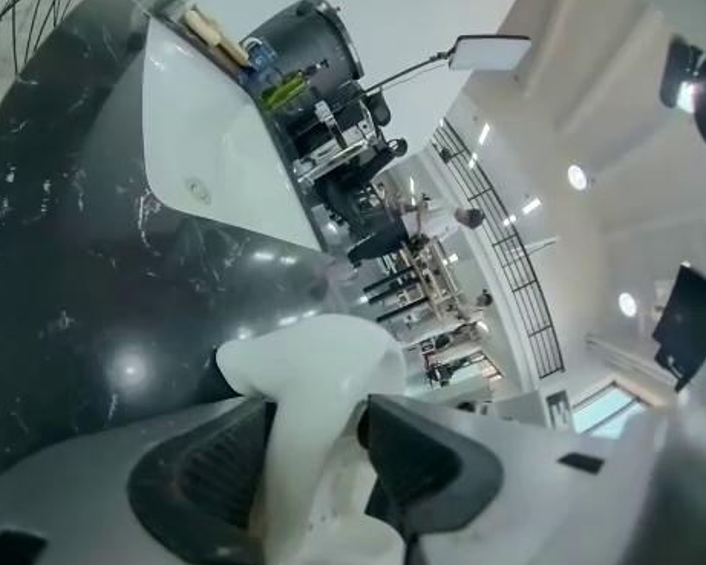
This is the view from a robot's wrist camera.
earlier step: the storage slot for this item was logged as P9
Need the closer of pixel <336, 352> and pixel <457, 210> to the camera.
Pixel <336, 352> is the nearer one.

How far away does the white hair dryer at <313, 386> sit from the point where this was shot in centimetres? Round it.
Close to 9 centimeters.

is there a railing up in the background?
yes, there's a dark metal railing up in the background.

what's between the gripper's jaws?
a white object with a handle, like a hair dryer

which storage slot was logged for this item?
the storage slot was logged as P9.

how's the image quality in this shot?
it's a bit soft and hazy, though the room is brightly lit.

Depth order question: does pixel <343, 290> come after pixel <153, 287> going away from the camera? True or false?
True.

